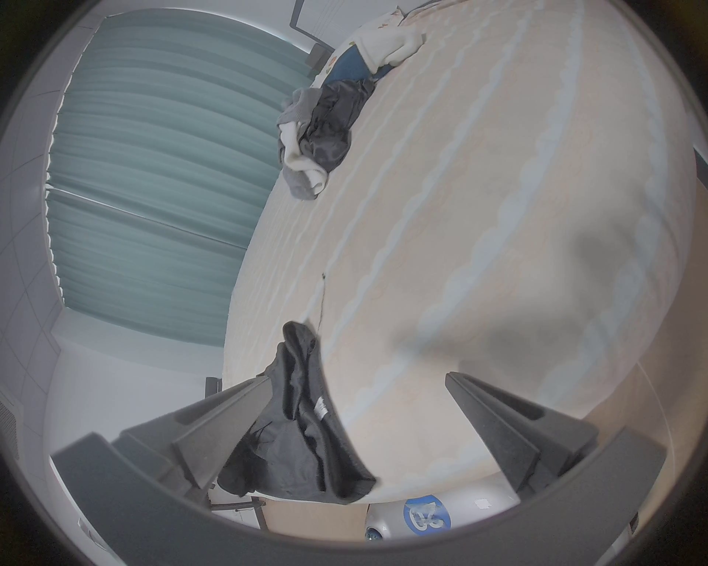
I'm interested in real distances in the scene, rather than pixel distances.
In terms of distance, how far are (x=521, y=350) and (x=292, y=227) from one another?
45.1 cm

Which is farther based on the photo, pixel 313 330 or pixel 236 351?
pixel 236 351

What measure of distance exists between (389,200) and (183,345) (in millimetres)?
3069

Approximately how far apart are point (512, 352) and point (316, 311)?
0.690 ft

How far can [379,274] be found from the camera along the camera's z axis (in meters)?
0.168

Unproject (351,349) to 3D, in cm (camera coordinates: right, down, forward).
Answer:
(-0.2, 6.1, 17.2)

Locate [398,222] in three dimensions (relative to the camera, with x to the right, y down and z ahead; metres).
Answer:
(0.040, -0.055, 0.163)

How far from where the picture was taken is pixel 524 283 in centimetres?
7.9

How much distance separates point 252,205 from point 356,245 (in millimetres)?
1631

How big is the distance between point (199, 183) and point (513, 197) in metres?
1.846

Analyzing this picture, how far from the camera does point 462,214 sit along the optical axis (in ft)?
0.380

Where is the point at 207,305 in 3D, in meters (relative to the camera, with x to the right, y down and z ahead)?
(-1.678, 0.250, 1.849)

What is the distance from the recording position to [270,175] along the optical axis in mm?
1352

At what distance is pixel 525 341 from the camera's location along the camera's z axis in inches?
2.88

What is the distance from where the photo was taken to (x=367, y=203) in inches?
8.27

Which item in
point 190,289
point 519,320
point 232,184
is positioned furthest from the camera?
point 190,289

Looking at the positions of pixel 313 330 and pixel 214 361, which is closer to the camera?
pixel 313 330

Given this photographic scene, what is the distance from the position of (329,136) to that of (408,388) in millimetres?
397

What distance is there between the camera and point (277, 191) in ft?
2.880

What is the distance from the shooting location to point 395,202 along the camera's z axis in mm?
173

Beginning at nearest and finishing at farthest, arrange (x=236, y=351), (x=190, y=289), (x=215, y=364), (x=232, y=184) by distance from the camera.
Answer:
(x=236, y=351) < (x=232, y=184) < (x=190, y=289) < (x=215, y=364)

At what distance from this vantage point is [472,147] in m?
0.115

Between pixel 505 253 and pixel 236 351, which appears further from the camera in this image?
pixel 236 351
